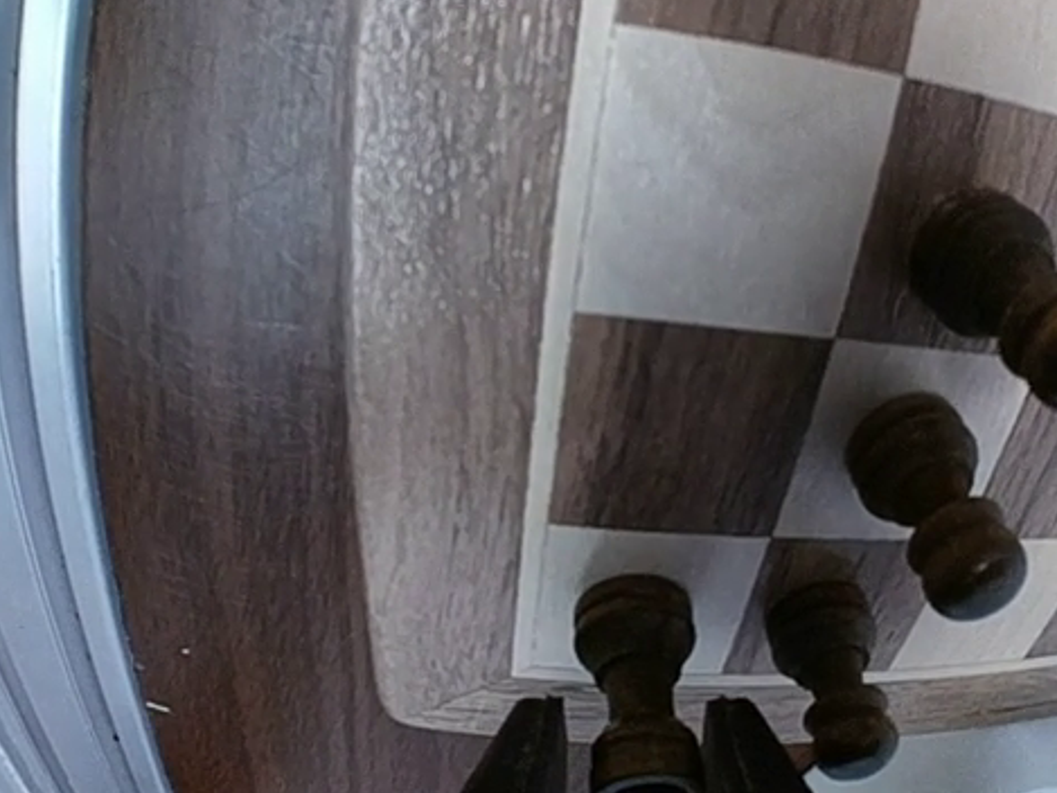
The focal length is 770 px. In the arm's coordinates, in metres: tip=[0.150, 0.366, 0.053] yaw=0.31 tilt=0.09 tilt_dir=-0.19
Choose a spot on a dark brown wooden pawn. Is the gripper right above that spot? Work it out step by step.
Dark brown wooden pawn: at (983, 255)
Spot straight below the gripper: (634, 736)
Offset right in the image ≈ 0.037 m
Offset up in the image ≈ 0.064 m
Image right, in the arm's axes = (cos(yaw), sin(yaw)) = (cos(0.31), sin(0.31)) = (0.952, 0.305)
Image up, in the arm's axes = (-sin(yaw), cos(yaw)) = (-0.305, 0.952)
Move = offset right × image right + offset up × image up = 0.037 × (0.952, 0.305) + 0.064 × (-0.305, 0.952) = (0.016, 0.072) m
Goal = tip + move = (0.150, 0.366) + (0.016, 0.072) = (0.166, 0.438) m
Length of the move = √(0.016² + 0.072²) = 0.074 m
Lined up (within 0.02 m)? 0.074 ≥ 0.02, so no
